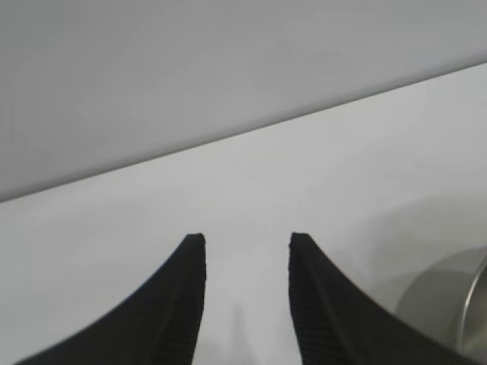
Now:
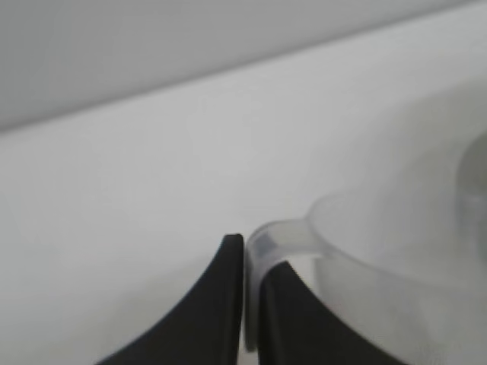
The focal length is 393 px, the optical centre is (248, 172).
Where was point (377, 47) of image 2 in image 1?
[361, 130]
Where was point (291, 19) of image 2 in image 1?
[285, 90]
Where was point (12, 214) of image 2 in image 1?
[29, 312]
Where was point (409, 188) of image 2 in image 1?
hidden
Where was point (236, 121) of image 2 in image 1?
[220, 218]
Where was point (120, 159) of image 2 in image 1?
[117, 254]
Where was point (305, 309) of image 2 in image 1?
on the gripper
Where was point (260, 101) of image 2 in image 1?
[244, 194]
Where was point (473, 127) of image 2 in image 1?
[417, 262]
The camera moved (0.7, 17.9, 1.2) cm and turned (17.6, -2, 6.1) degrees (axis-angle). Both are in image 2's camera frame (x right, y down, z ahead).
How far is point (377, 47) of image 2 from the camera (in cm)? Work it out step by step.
Match in image 1: (361, 130)
Lens distortion: small
Without the rotation = (361, 130) rotated by (-17.6, 2, -6.1) degrees = (379, 239)
Disparity in y = 239 - 47 = 192 px
Pixels from centre = 239 - 172 = 67 px
Depth = (focal length * move down - pixels from centre * move ahead) / disparity = (393 * 17.9 - 67 * 1.2) / 192 = (7034.7 - 80.4) / 192 = 6954.3 / 192 = 36.2 cm
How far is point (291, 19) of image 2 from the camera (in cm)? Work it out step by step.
Match in image 1: (285, 90)
Lens distortion: small
Without the rotation = (285, 90) rotated by (-17.6, 2, -6.1) degrees = (296, 208)
Disparity in y = 208 - 19 = 189 px
Pixels from centre = 208 - 172 = 36 px
Depth = (focal length * move down - pixels from centre * move ahead) / disparity = (393 * 17.9 - 36 * 1.2) / 189 = (7034.7 - 43.2) / 189 = 6991.5 / 189 = 37.0 cm
